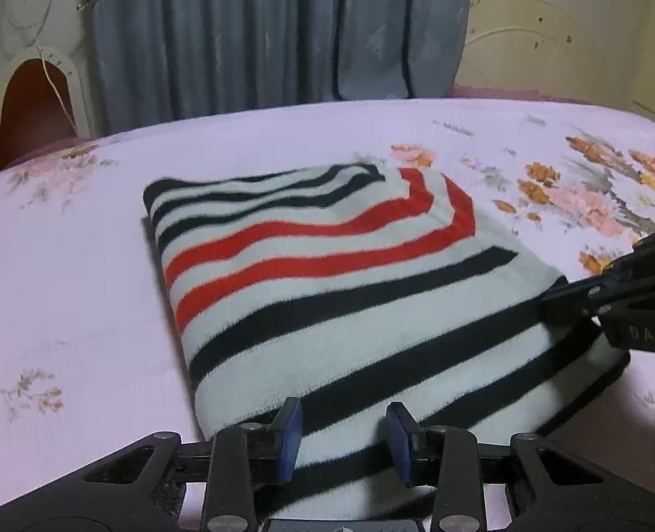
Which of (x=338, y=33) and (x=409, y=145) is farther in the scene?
(x=338, y=33)

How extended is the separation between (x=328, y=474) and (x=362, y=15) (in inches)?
61.54

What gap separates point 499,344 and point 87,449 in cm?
22.6

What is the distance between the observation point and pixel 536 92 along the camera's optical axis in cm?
182.1

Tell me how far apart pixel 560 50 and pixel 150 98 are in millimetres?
2060

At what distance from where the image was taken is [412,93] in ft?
5.039

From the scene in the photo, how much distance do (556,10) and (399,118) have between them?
190.6 centimetres

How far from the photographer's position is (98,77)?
116.3 centimetres

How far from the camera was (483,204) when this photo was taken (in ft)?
1.174

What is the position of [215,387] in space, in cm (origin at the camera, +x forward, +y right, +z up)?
(16.4, -5.0, -5.2)

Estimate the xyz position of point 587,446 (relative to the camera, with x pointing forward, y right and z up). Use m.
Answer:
(0.166, 0.142, -0.094)

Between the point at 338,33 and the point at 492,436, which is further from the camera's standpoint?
the point at 338,33

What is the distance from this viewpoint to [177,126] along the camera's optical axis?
0.523 metres

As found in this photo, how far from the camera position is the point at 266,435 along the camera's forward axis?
0.101 metres

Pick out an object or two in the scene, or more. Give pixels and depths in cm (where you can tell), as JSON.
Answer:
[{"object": "flowered bedsheet", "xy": [53, 279], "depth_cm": 26.7}, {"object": "striped garment", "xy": [343, 289]}]

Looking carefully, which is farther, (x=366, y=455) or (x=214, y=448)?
(x=366, y=455)

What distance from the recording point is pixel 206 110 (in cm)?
137.5

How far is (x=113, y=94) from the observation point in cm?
119.6
